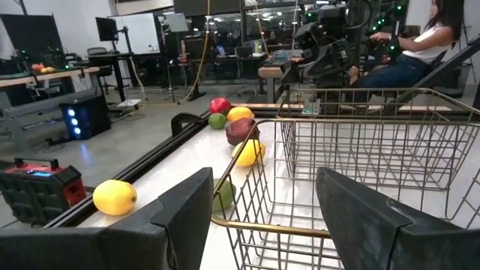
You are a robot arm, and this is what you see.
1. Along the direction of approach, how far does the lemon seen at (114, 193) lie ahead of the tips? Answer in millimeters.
Around 203 mm
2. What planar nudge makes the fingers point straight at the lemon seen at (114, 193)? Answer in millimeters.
Left 196 mm, down 140 mm
